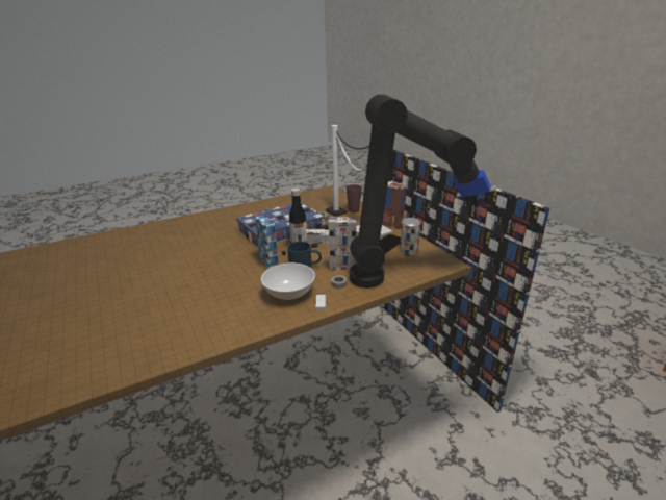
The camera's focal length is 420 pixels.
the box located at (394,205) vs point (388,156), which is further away The box located at (394,205).
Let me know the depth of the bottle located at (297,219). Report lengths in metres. 1.46 m.
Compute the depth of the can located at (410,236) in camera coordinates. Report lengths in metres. 1.45 m.
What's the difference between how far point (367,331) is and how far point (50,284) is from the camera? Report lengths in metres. 1.12 m.
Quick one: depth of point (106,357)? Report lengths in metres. 1.06 m.
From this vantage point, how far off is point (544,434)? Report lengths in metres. 1.85 m.
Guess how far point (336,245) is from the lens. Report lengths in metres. 1.37 m.
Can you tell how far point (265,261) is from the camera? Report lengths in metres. 1.44 m.
